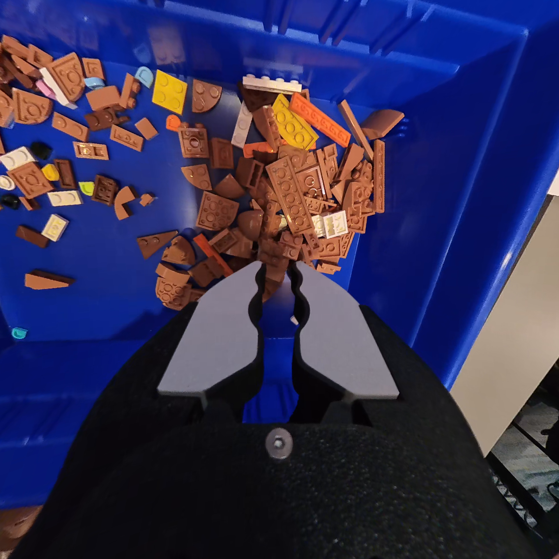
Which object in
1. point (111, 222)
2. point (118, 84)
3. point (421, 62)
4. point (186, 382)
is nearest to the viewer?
point (186, 382)

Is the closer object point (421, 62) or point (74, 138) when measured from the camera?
point (421, 62)

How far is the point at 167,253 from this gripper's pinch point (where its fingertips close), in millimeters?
82

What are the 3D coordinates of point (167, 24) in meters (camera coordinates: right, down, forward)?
(-0.046, -0.105, 0.097)

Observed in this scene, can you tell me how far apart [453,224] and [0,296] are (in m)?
0.287

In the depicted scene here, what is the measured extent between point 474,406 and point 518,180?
0.342 metres

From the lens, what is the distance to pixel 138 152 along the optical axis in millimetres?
144

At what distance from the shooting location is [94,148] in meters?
0.138

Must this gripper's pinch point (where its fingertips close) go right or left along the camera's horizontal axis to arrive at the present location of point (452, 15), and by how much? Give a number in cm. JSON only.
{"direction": "right", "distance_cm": 6.1}

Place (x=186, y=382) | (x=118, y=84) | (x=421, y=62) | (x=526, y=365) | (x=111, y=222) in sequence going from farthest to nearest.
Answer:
(x=526, y=365)
(x=111, y=222)
(x=118, y=84)
(x=421, y=62)
(x=186, y=382)

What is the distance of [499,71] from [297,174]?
0.325ft

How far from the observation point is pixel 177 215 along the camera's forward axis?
16.1 cm

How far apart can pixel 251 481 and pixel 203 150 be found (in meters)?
0.162

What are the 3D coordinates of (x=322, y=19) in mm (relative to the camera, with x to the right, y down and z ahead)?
(16, -99, 89)

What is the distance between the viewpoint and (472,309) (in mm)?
108

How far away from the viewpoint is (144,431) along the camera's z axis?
0.055 metres

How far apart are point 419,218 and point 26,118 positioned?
0.739 ft

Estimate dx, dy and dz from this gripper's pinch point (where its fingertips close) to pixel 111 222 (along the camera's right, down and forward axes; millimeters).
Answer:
(-112, -29, 12)

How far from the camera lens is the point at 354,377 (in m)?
0.068

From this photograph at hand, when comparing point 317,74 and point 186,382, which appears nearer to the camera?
point 186,382

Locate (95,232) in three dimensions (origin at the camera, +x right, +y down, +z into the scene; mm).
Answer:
(-123, -31, 157)

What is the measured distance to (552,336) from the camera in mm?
278

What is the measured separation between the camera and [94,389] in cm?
15.1

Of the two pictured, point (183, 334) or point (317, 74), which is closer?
point (183, 334)

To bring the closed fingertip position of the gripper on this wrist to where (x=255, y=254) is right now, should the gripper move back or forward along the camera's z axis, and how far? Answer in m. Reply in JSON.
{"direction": "forward", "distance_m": 0.033}

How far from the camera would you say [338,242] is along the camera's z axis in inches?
7.04

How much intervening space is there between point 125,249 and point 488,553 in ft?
0.657
